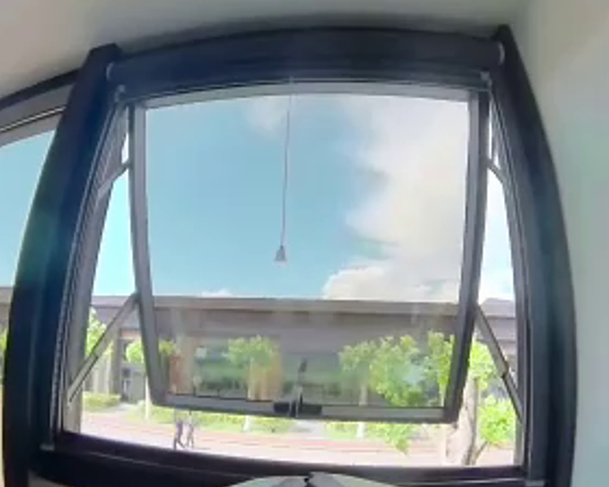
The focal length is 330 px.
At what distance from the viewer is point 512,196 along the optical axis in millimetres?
530

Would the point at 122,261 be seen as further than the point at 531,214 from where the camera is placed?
Yes

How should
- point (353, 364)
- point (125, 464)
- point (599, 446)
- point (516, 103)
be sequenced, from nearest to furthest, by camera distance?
point (599, 446)
point (125, 464)
point (516, 103)
point (353, 364)

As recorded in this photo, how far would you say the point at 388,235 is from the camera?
71.1 centimetres

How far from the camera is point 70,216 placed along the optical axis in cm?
56.1

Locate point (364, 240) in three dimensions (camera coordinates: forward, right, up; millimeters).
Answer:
(717, 130, 9)

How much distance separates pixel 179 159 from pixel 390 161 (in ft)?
1.572

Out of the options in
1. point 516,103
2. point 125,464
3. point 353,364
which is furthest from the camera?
point 353,364

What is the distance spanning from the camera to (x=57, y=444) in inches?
16.61

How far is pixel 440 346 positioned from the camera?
0.693 m

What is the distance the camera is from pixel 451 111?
0.698 m

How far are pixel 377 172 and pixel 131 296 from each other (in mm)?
641

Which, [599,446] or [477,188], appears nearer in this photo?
[599,446]

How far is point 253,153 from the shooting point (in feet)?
2.442

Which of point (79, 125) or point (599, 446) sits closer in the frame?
point (599, 446)

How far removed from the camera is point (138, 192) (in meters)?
0.759

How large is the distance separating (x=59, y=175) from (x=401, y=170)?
0.693m

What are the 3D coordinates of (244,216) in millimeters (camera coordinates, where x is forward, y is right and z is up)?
(745, -134, 63)

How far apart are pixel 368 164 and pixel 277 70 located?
0.891 feet

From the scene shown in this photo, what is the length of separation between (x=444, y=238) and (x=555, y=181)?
270 mm

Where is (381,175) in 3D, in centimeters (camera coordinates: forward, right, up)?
(71.3, 16.5, 15.1)

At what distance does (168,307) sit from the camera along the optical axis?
0.765m

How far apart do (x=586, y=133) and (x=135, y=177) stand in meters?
0.874
